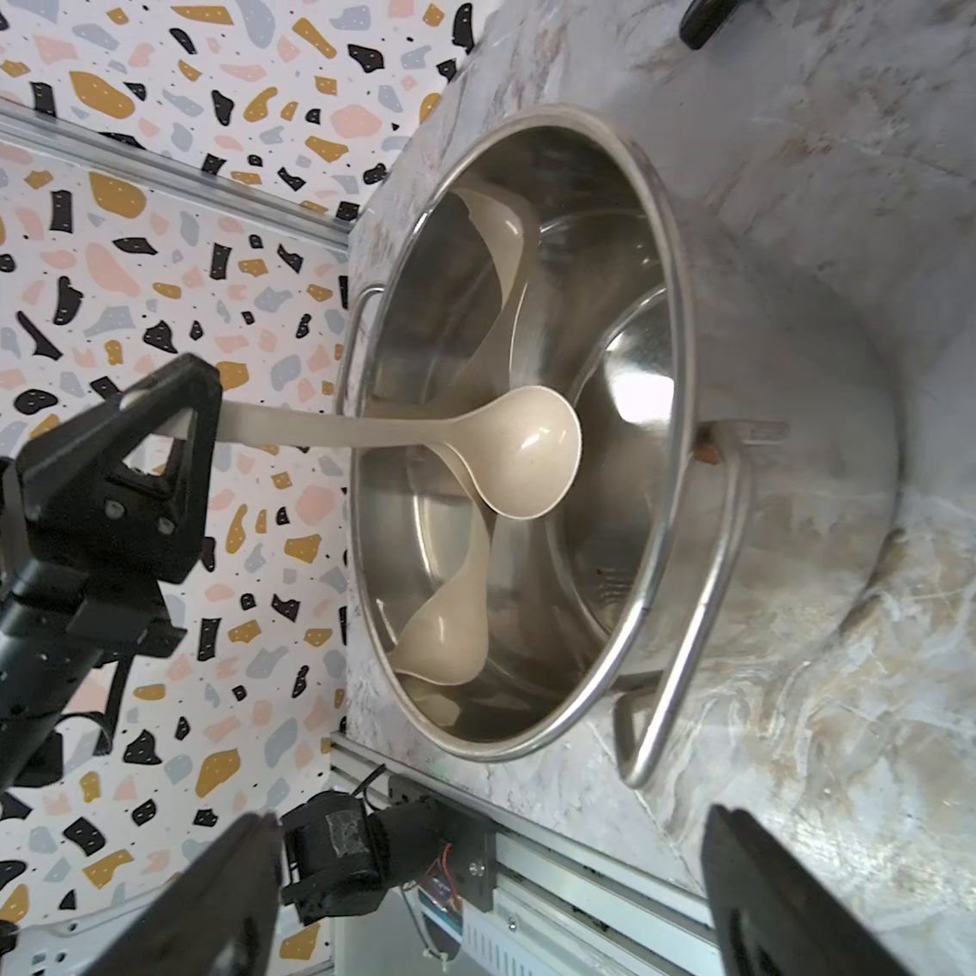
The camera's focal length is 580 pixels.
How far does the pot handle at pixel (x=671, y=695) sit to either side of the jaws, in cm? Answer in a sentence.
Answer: Measured left/right from the fingertips, the pot handle at pixel (x=671, y=695) sits 4.3 cm right.
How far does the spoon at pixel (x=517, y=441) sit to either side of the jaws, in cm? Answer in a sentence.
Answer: Measured left/right from the fingertips, the spoon at pixel (x=517, y=441) sits 1.0 cm right.
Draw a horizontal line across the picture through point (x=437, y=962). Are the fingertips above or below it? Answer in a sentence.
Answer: The fingertips appear above point (x=437, y=962) in the picture.
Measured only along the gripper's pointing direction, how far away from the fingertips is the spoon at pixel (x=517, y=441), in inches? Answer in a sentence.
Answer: Looking down the gripper's axis, the fingertips are behind the spoon at pixel (x=517, y=441) by 11.1 in.
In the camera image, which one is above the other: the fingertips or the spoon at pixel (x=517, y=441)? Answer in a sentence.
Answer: In the camera image, the spoon at pixel (x=517, y=441) is above the fingertips.
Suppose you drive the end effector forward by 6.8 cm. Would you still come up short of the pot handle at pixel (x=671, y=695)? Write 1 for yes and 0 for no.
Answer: 0
